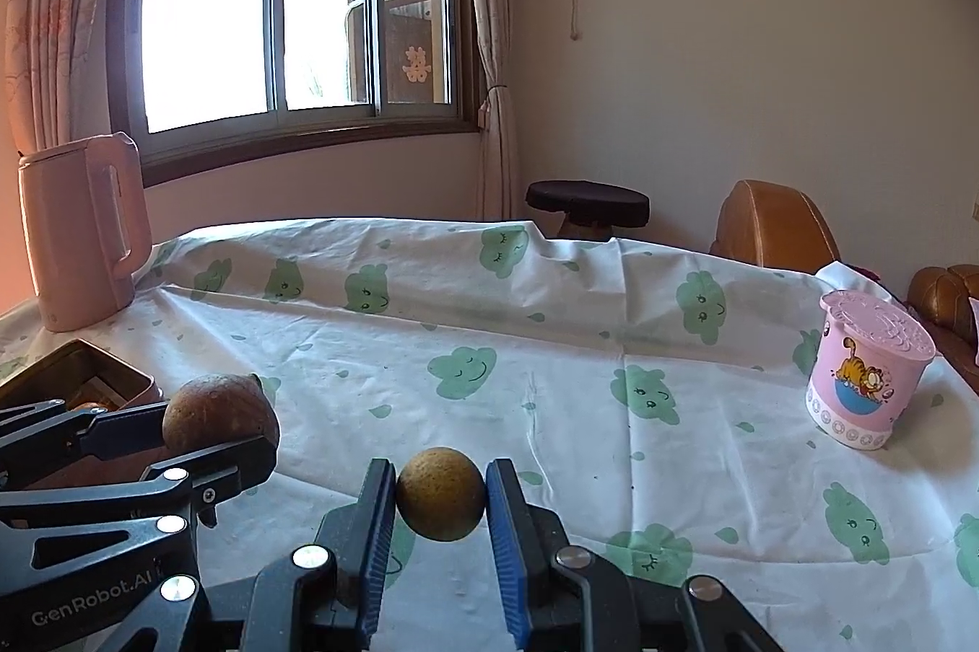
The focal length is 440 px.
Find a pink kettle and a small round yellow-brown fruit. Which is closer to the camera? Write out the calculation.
Pink kettle: at (85, 236), depth ≈ 36.4 cm
Small round yellow-brown fruit: at (440, 492), depth ≈ 11.1 cm
Depths: 11.1 < 36.4
Closer: small round yellow-brown fruit
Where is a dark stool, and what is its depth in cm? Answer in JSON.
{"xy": [587, 204], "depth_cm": 178.4}
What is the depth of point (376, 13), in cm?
142.7
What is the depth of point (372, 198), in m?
1.710
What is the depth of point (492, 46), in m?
1.814
